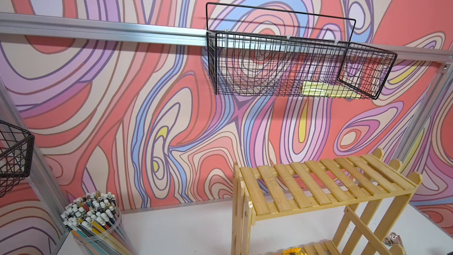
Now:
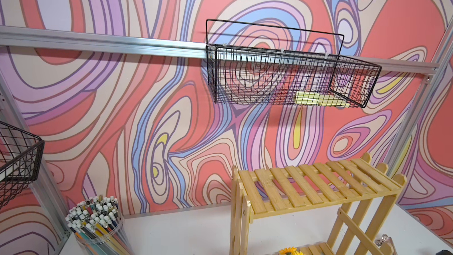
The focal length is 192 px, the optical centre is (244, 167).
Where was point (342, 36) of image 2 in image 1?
[353, 21]
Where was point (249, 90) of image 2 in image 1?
[253, 80]
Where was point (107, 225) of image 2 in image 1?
[104, 222]
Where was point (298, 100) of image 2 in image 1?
[305, 91]
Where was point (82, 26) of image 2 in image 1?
[74, 11]
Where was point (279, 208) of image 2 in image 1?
[284, 209]
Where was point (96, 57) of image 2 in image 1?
[91, 45]
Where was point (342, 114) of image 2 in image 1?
[351, 106]
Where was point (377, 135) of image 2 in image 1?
[387, 128]
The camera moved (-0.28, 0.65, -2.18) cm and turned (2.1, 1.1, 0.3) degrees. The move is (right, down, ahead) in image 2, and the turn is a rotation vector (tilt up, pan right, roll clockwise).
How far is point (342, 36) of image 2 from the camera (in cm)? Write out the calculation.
Same point in image 1: (353, 21)
Lens distortion: small, but non-square pixels can throw off triangulation
Depth ~ 55.8 cm
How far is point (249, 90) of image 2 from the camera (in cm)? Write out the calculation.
Same point in image 1: (253, 80)
Lens distortion: small, but non-square pixels can throw off triangulation
Depth ~ 55.8 cm
